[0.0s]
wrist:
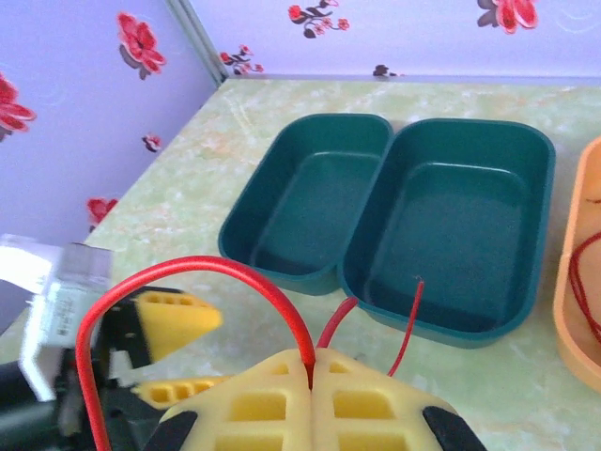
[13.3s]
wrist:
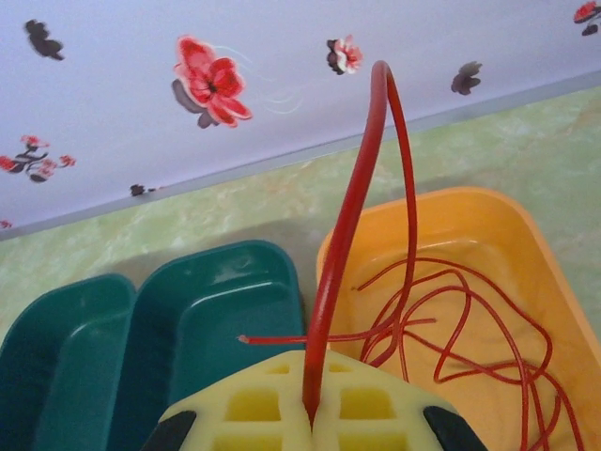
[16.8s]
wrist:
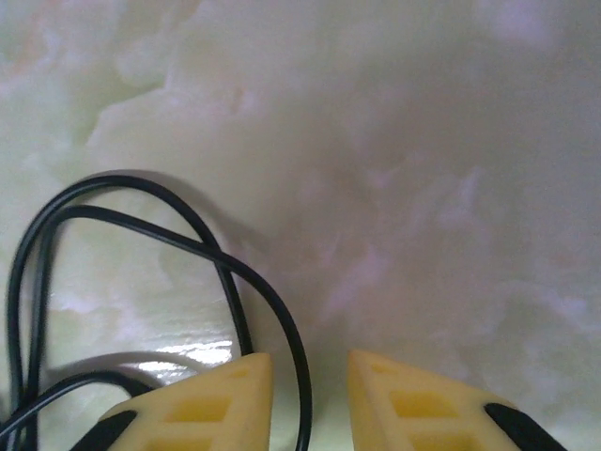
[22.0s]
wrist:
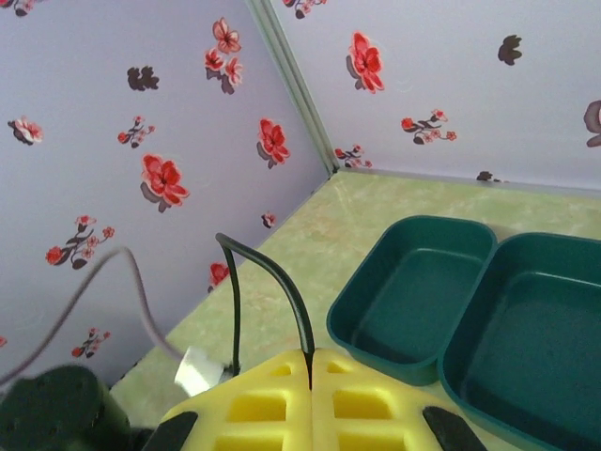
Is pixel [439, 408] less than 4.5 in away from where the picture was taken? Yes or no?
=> yes
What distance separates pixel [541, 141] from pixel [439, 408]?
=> 25.3 in
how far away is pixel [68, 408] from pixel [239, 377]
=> 8.2 in
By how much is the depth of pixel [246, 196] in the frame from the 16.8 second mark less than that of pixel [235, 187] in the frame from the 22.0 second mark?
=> 29.1 in
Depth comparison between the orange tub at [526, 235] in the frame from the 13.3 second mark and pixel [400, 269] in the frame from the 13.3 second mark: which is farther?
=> pixel [400, 269] in the frame from the 13.3 second mark
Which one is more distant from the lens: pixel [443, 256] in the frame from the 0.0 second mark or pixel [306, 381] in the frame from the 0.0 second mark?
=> pixel [443, 256] in the frame from the 0.0 second mark
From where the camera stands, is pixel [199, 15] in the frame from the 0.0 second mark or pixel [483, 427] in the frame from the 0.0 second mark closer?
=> pixel [483, 427] in the frame from the 0.0 second mark
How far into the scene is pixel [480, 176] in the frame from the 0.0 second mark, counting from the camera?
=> 16.8 in
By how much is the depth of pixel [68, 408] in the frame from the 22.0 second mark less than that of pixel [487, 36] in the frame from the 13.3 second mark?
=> 6.3 in
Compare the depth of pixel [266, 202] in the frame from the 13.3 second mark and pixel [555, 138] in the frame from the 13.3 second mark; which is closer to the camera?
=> pixel [555, 138] in the frame from the 13.3 second mark
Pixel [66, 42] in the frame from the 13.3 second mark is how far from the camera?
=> 15.1 in
